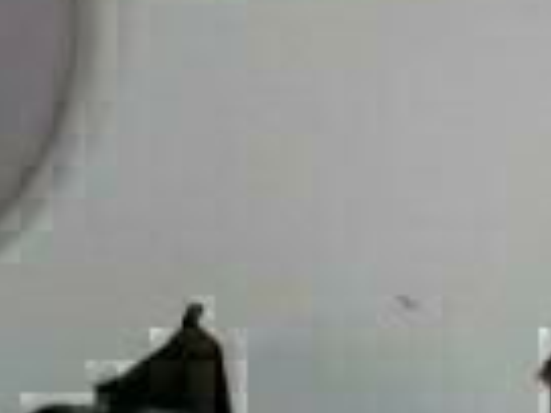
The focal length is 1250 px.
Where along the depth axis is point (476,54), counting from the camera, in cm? 54.8 centimetres
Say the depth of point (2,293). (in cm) 53.1 centimetres
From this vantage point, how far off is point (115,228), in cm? 53.6 centimetres
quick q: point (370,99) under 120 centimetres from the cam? yep
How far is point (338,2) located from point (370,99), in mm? 44 millimetres
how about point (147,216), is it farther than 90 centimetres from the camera nope
